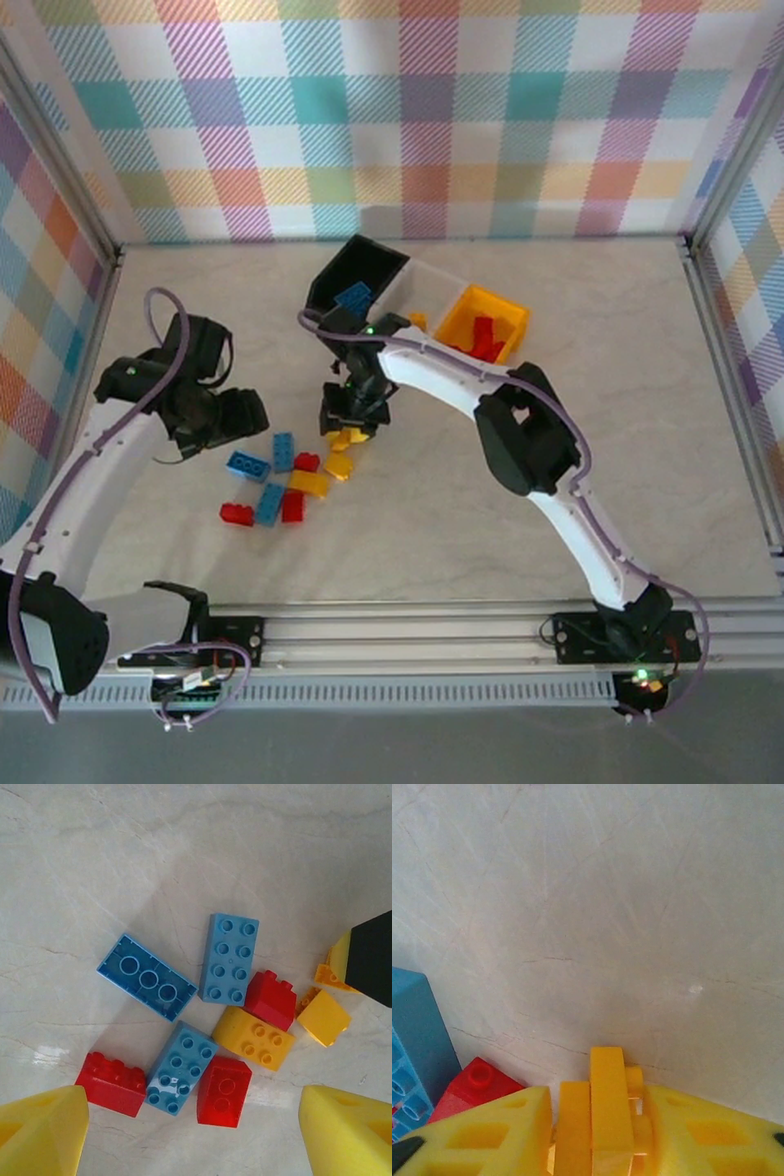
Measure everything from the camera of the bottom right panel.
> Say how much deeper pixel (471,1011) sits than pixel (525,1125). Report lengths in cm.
5.2 cm
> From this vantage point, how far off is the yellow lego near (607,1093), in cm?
8.2 cm
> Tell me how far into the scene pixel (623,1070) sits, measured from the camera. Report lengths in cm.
8.8 cm
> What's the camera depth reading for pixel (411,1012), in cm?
11.7 cm
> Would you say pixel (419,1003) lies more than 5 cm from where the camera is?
Yes
